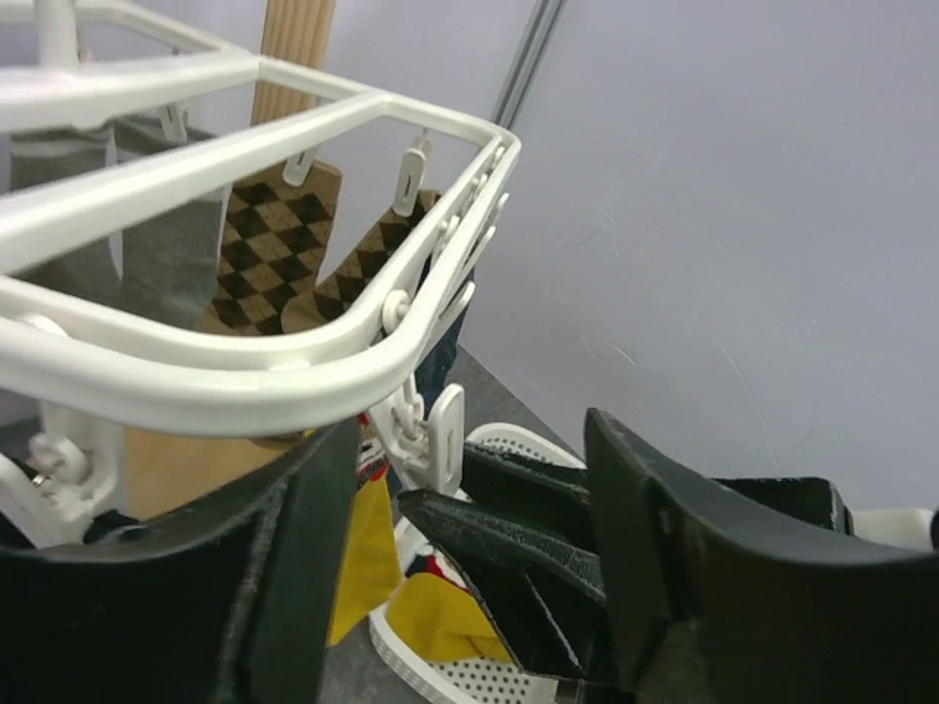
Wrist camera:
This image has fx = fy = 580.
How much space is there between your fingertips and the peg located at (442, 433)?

Estimated at 1 centimeter.

